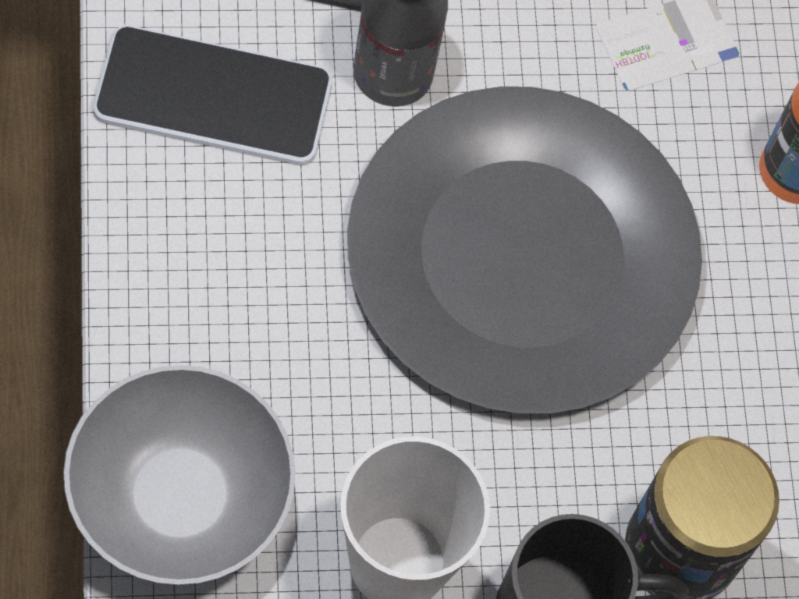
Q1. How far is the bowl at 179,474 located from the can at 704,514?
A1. Approx. 0.33 m.

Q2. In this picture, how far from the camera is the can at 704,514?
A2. Approx. 1.43 m.

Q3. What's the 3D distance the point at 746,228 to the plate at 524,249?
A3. Approx. 0.15 m.

